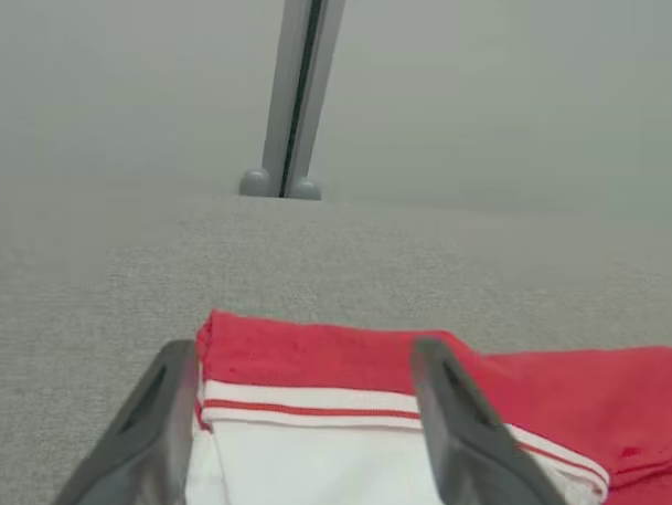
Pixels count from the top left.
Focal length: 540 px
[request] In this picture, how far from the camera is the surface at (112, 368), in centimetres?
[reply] 22.5cm
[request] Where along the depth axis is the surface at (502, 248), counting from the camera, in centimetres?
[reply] 40.8cm
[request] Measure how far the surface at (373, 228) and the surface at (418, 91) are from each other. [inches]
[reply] 14.3in
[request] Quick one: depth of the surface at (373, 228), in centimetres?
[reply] 39.3cm
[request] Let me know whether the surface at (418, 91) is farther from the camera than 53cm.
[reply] Yes
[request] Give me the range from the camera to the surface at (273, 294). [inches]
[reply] 11.5in
